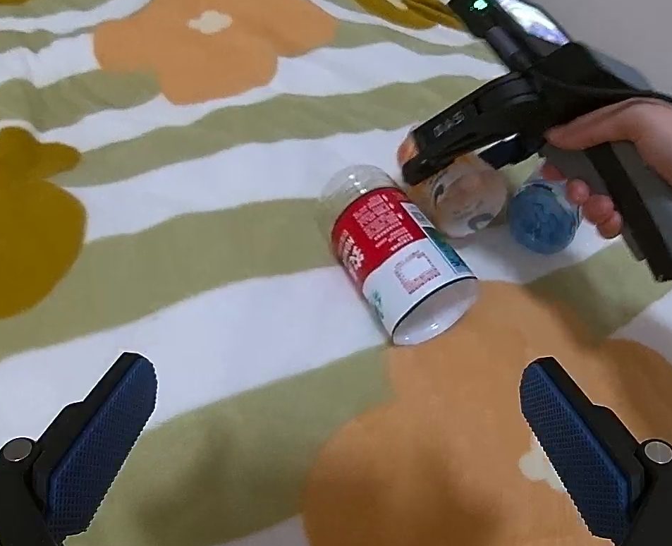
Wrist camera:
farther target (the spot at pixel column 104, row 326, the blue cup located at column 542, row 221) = The blue cup located at column 542, row 221
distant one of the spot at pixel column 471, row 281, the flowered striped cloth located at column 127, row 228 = The flowered striped cloth located at column 127, row 228
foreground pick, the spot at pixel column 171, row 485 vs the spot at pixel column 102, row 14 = The spot at pixel column 171, row 485
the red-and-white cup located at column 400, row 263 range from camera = 257 millimeters
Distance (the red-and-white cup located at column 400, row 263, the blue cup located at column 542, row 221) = 158 millimeters
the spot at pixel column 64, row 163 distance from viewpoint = 345 millimeters
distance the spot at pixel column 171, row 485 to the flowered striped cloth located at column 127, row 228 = 199 millimeters
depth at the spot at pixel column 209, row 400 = 251 millimeters
